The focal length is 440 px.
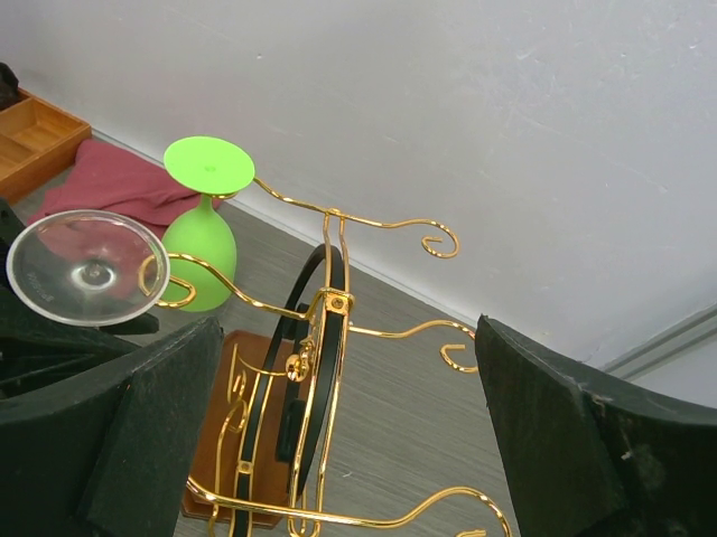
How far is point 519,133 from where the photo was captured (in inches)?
20.68

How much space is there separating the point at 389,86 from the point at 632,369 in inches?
22.75

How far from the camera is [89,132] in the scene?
634 millimetres

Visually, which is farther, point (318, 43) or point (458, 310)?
point (458, 310)

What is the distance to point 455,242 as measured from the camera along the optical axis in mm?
631

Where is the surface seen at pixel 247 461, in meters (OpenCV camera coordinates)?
(-0.109, 0.195, 0.454)

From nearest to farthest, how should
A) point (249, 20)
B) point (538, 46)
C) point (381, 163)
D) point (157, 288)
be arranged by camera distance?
point (157, 288)
point (538, 46)
point (249, 20)
point (381, 163)

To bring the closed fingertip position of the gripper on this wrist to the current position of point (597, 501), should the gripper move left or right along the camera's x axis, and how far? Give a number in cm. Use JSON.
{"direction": "right", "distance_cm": 4.5}

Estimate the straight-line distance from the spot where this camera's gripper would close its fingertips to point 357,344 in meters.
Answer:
0.488

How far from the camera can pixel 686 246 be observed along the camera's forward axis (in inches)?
21.97

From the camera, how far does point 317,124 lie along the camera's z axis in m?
0.596

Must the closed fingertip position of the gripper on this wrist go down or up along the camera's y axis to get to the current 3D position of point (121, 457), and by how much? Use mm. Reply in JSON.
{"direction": "down", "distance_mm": 19}

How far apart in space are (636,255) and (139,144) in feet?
2.492

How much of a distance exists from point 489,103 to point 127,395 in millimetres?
522

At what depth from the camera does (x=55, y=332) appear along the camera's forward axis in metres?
0.225

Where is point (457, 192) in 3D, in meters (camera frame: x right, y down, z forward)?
(0.144, -0.111, 0.604)

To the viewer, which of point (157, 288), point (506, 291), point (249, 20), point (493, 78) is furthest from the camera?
point (506, 291)

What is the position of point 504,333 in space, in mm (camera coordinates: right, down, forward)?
(43, 17, 123)

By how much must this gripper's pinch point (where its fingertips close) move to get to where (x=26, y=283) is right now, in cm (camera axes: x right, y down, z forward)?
(-15.0, -1.3, 5.4)

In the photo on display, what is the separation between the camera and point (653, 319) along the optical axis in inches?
25.63

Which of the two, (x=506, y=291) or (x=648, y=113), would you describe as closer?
(x=648, y=113)

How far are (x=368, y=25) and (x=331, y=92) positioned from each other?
0.094 metres

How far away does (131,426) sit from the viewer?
9.0 centimetres

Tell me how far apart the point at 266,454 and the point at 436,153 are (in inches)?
16.55

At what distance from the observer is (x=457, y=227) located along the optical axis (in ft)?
2.111

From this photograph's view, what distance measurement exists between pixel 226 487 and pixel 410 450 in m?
0.233

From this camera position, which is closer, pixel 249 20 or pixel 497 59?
pixel 497 59
